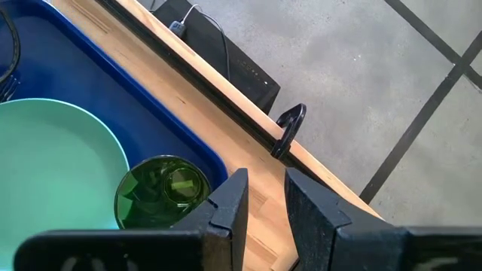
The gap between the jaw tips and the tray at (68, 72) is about 16.0 inches.
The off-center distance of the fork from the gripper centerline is 14.1 inches to the left.
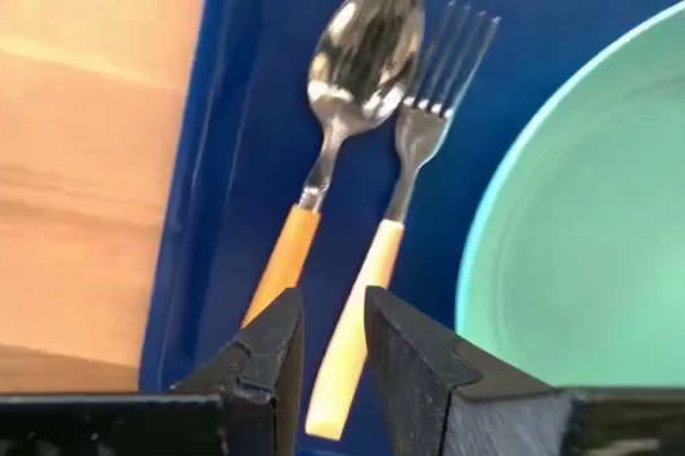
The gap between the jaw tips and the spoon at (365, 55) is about 4.4 inches.
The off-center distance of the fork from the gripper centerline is 2.3 inches to the right.
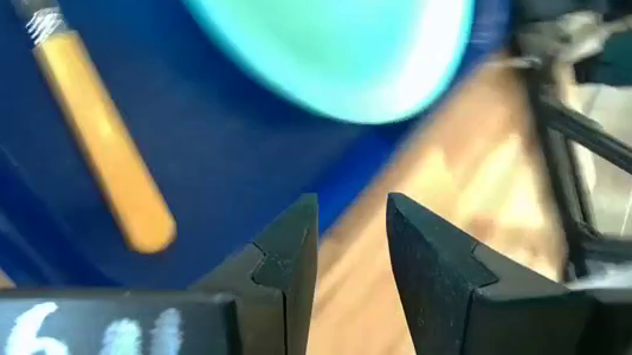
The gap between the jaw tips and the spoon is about 4.1 inches.
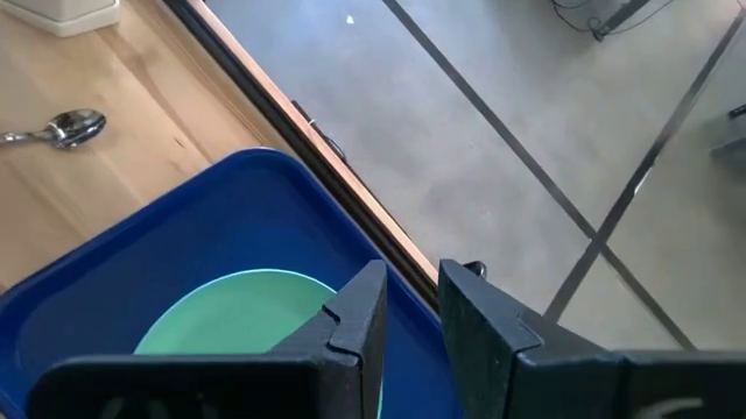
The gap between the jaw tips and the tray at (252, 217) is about 15.2 inches.
